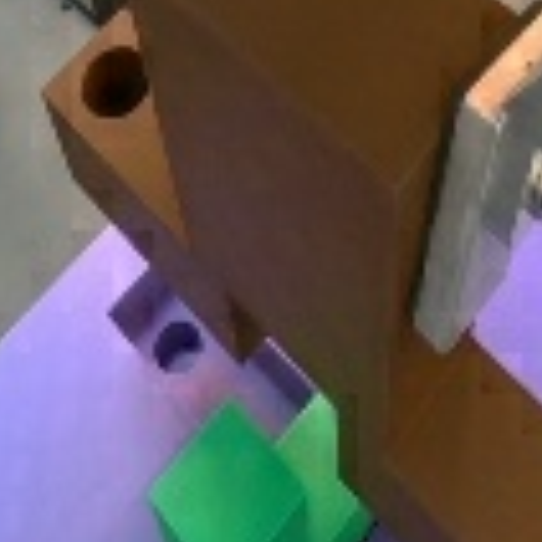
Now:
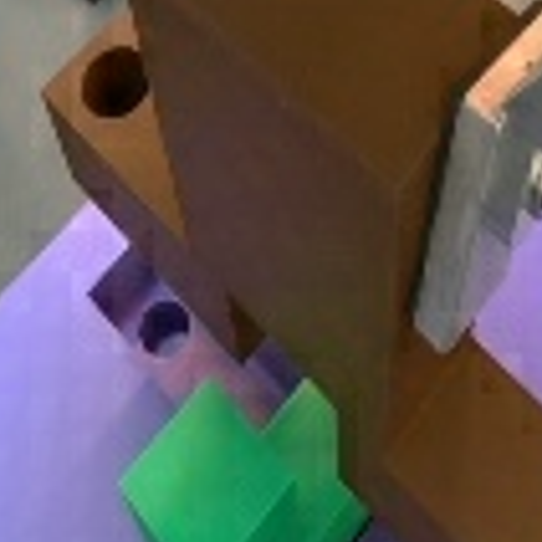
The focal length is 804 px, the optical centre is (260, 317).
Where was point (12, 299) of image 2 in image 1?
[36, 318]
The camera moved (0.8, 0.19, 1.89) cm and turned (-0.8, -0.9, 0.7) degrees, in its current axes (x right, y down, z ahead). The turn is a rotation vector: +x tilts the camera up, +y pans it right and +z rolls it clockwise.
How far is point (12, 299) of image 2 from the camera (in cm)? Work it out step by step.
In image 1: (36, 318)
Lens distortion: small
Without the rotation = (36, 318) rotated by (0.8, 0.9, -0.7) degrees = (49, 309)
Shift in x = 49 - 12 = 37 px
Pixels from centre = 49 - 260 = -211 px
Depth = (focal length · move right - pixels from centre · move ahead) / shift = (804 · 0.8 - (-211) · 1.89) / 37 = (643.2 - (-398.79)) / 37 = 1041.99 / 37 = 28.2 cm
